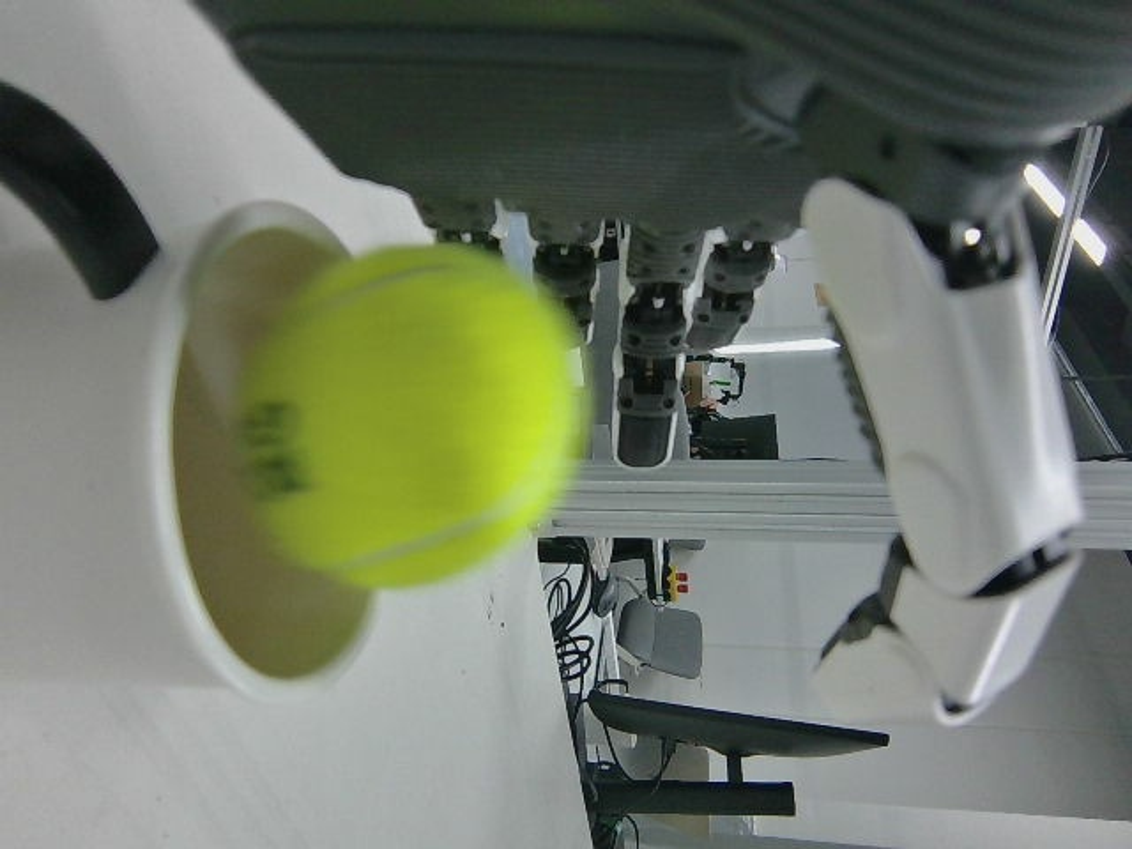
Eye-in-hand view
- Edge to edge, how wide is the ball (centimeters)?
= 5.9
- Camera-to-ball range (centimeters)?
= 13.4
